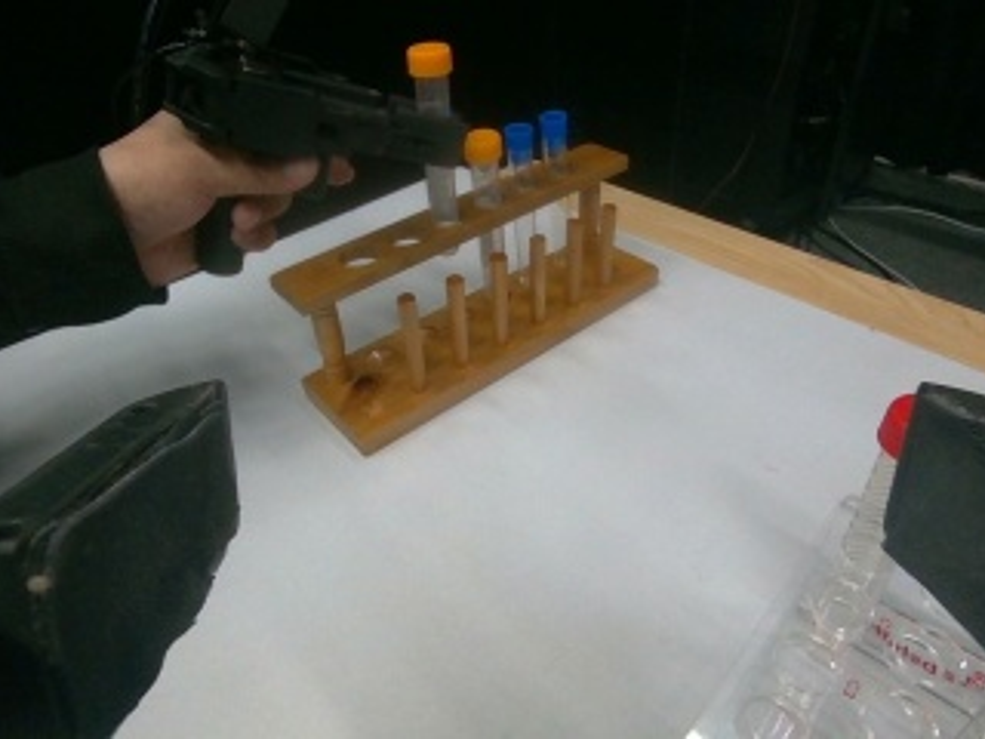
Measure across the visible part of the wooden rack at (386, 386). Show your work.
Physical size ≈ 19.2 cm
Edge pixels: (324, 362), (613, 239)
Apparent size = √((613 - 324)² + (362 - 239)²) = 314 px
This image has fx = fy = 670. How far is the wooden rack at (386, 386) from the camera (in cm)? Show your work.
Distance from the camera = focal length × physical size / apparent size = 670 × 19.2 / 314 = 41.0 cm
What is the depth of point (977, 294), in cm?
148.4
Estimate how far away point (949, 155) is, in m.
1.874
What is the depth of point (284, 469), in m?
0.351
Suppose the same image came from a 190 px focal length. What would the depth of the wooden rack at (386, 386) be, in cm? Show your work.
Distance from the camera = focal length × physical size / apparent size = 190 × 19.2 / 314 = 11.6 cm
